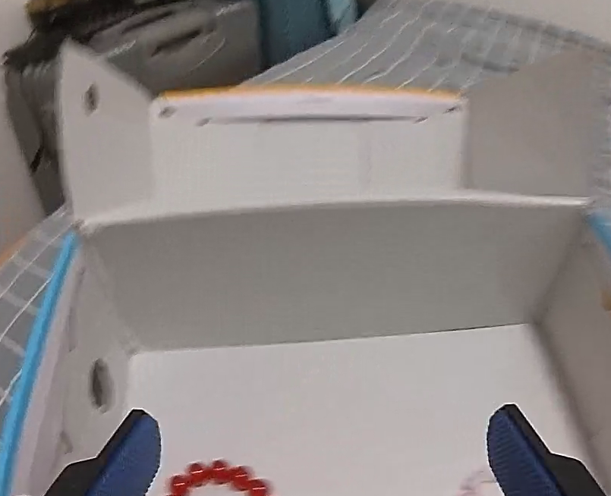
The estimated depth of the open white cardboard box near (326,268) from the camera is 294 mm.
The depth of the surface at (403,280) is 306 mm.
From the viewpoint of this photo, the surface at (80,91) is 274 mm away.
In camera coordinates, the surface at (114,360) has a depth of 291 mm.
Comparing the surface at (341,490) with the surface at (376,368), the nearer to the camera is the surface at (341,490).
